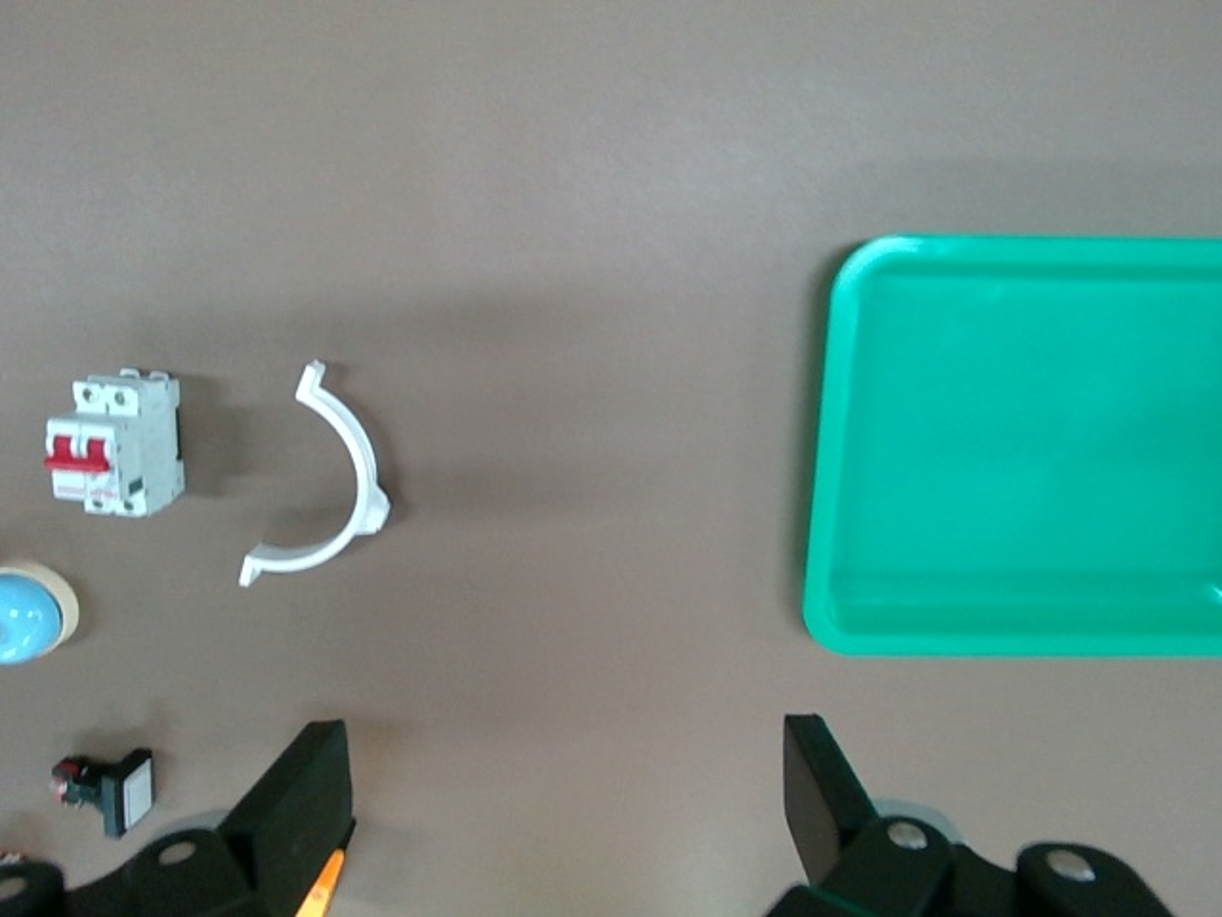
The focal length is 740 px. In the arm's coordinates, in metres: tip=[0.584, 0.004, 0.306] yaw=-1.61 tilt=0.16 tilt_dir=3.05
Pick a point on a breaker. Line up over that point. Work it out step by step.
Breaker: at (115, 446)
Going straight down, the gripper lands at: (596, 424)
Gap right in the picture ≈ -0.259 m
Gap up in the picture ≈ 0.006 m (as if seen from straight overhead; perspective puts the point's pixel below the landing spot)
Picture right, in the arm's axes = (cos(yaw), sin(yaw)) = (cos(-1.61), sin(-1.61)) = (-0.039, -0.999)
Picture up, in the arm's axes = (-sin(yaw), cos(yaw)) = (0.999, -0.039)
Move = gap right × picture right + gap up × picture up = -0.259 × (-0.039, -0.999) + 0.006 × (0.999, -0.039) = (0.016, 0.259) m
Goal = tip + move = (0.584, 0.004) + (0.016, 0.259) = (0.600, 0.263) m
Distance to move = √(0.016² + 0.259²) = 0.259 m
Lined up before moving (within 0.02 m)? 0.259 ≥ 0.02, so no
